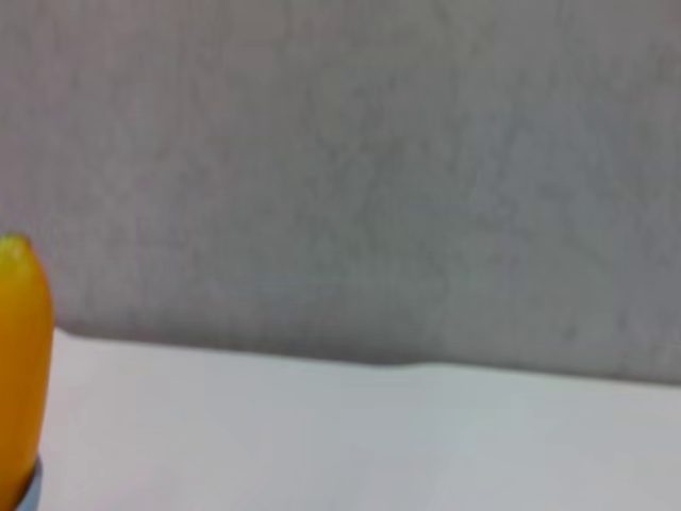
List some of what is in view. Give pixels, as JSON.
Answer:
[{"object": "banana", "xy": [21, 373]}, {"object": "bowl", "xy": [32, 491]}]

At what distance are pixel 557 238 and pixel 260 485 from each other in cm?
31.1

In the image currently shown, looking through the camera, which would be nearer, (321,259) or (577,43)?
(577,43)

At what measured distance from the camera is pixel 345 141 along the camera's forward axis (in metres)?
0.567

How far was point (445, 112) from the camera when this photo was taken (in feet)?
1.766

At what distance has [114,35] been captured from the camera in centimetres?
61.2

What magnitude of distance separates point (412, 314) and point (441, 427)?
0.444 feet

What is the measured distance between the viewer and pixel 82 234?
667 millimetres

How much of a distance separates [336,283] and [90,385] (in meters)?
0.224

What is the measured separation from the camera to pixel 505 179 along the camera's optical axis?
0.537 m

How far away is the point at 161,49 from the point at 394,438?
40.7cm

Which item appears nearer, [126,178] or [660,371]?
[660,371]

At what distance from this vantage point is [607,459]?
1.411 feet

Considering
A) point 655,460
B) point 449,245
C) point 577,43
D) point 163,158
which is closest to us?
point 655,460

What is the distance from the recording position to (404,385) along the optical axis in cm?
53.7

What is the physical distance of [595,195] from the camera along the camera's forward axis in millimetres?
523

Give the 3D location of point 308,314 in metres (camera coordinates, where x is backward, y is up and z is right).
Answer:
(-0.610, -0.055, -0.037)

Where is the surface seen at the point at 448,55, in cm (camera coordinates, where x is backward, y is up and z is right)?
(-52.9, 16.4, 8.2)
